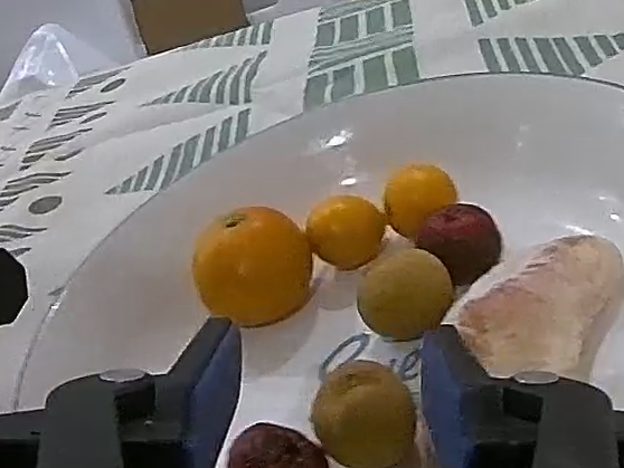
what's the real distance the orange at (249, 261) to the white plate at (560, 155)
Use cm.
That's roughly 10.2 centimetres.
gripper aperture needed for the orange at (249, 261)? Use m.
0.038 metres wide.
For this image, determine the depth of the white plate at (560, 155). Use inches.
About 10.0 inches.
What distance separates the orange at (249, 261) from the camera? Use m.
Close to 0.251 metres.
